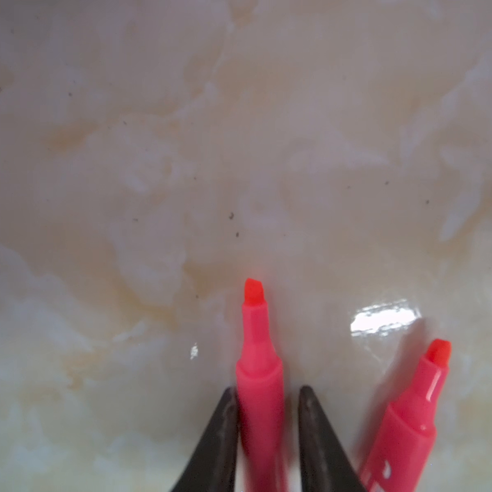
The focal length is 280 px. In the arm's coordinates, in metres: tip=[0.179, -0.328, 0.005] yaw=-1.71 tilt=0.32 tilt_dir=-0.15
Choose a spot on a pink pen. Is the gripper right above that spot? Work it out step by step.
Pink pen: at (397, 456)
Where the gripper would land: (267, 400)
Error right in the picture ≈ 0.040 m
Error up in the picture ≈ -0.010 m
Picture right, in the arm's axes = (cos(yaw), sin(yaw)) = (cos(-1.71), sin(-1.71)) = (-0.139, -0.990)
Picture up, in the arm's axes = (-sin(yaw), cos(yaw)) = (0.990, -0.139)
Move = error right × picture right + error up × picture up = 0.040 × (-0.139, -0.990) + (-0.010) × (0.990, -0.139) = (-0.015, -0.038) m
New position = tip + move = (0.179, -0.328) + (-0.015, -0.038) = (0.164, -0.366) m
Distance to move = √((-0.015)² + (-0.038)²) = 0.041 m
Lined up (within 0.02 m)? 0.041 ≥ 0.02, so no
